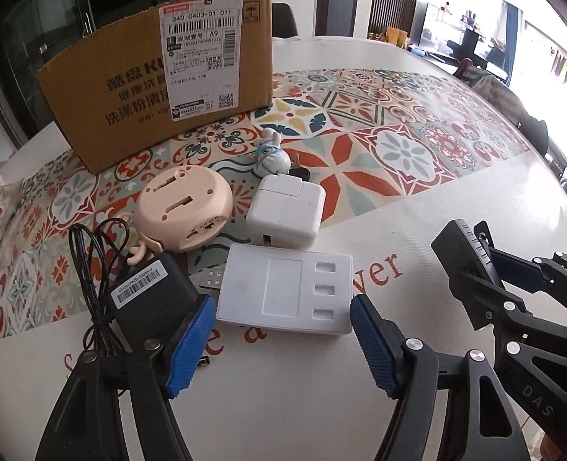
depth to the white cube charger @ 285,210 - 0.14 metres
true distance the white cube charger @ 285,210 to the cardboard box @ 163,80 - 0.18 metres
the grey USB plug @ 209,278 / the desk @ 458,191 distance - 0.25 metres
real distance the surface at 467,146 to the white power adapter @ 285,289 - 0.32 metres
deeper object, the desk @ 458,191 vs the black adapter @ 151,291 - The desk
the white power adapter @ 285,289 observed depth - 0.13 metres
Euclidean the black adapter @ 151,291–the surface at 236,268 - 0.05 metres
